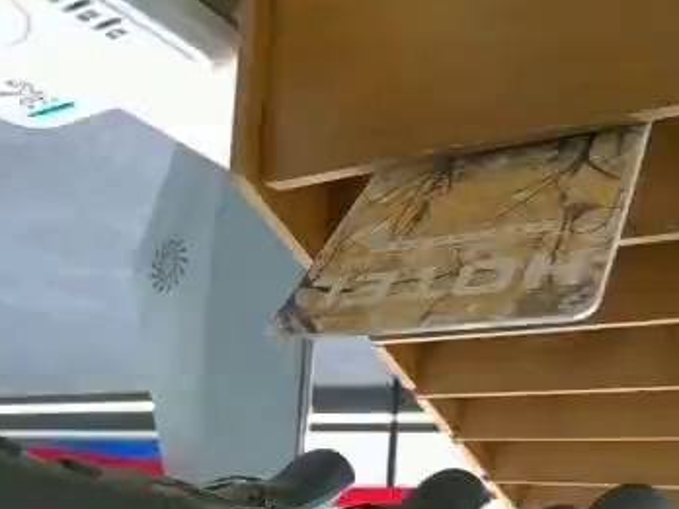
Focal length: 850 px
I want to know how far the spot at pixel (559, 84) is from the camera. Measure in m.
0.142 m
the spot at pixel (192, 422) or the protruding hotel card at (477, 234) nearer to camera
the protruding hotel card at (477, 234)
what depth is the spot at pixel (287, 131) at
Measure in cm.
17.7 cm
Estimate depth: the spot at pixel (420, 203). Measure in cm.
14.7 cm
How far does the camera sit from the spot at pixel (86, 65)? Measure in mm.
218 mm
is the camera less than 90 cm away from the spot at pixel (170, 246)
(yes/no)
no
